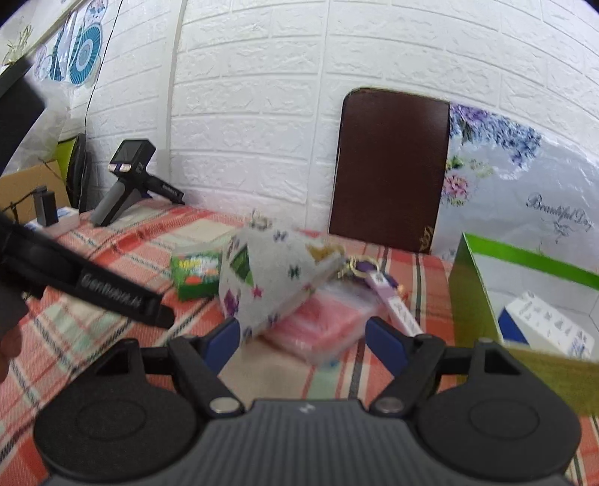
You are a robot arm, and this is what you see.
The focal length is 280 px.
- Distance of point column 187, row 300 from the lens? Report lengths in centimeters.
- Approximately 24.8 cm.
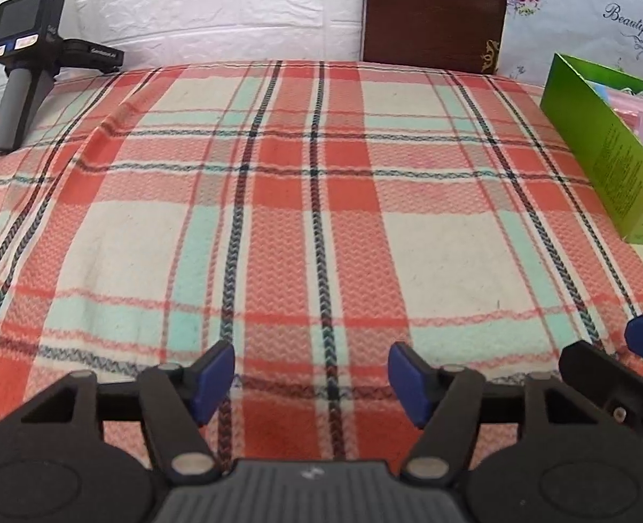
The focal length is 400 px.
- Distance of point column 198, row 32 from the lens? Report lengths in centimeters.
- Approximately 40.7 cm.
